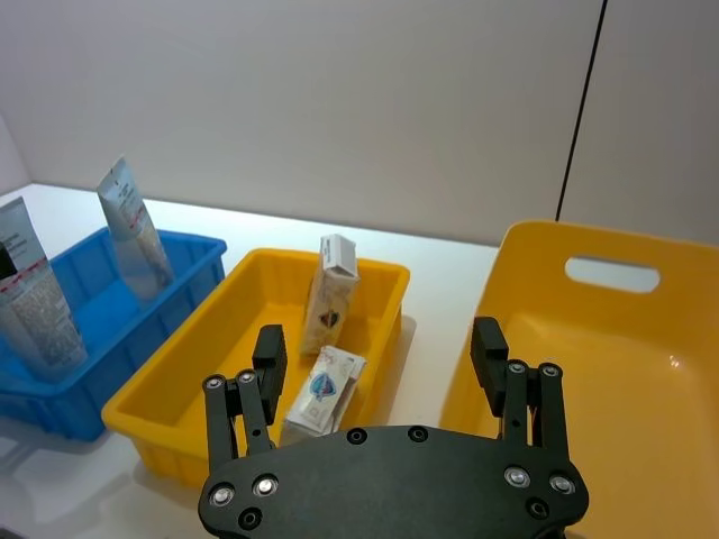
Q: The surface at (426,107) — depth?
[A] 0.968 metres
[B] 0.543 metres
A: [B]
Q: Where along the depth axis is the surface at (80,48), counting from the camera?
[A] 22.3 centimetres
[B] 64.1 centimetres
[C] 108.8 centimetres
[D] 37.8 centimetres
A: [B]
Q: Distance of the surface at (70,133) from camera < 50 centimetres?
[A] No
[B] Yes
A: [A]
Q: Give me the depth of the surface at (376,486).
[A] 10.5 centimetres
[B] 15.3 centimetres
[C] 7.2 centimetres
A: [A]
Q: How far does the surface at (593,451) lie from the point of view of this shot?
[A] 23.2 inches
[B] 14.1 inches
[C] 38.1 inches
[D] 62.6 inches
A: [B]
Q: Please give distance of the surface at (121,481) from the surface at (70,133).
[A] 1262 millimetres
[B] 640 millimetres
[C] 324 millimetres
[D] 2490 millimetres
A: [B]
